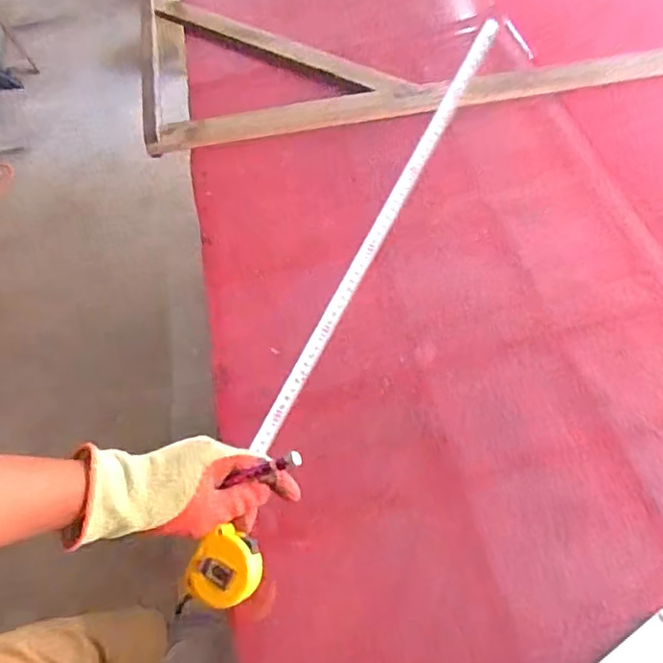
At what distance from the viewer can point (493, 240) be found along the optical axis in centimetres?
86.3

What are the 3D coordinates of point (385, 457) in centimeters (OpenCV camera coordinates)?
(6.4, 14.9, 67.9)

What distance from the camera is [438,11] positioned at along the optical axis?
1544 mm

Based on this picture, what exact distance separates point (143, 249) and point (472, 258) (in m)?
1.55

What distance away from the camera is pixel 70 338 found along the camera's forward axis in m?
1.91

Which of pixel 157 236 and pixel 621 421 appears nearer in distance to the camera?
pixel 621 421

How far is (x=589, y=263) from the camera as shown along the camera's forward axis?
841 mm

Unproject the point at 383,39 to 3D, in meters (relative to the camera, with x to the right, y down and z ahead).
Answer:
(0.147, -0.821, 1.615)

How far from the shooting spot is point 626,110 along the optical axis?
3.362 feet

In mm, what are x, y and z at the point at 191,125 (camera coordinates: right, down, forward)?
(-242, -354, 989)

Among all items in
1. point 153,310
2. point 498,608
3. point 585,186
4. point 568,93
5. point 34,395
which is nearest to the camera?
point 498,608

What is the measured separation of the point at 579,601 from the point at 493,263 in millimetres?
452

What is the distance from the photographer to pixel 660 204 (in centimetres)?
90.4

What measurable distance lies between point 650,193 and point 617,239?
12.8 centimetres

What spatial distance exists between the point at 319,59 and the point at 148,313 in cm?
121.2

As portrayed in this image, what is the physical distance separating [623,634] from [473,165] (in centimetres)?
70.1

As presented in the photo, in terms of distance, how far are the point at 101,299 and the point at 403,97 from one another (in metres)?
1.39

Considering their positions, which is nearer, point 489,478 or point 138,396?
point 489,478

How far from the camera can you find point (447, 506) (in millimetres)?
650

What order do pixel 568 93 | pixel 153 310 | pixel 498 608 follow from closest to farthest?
1. pixel 498 608
2. pixel 568 93
3. pixel 153 310

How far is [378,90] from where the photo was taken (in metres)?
1.04

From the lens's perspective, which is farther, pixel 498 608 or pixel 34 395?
pixel 34 395

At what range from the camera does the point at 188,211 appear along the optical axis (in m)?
2.11
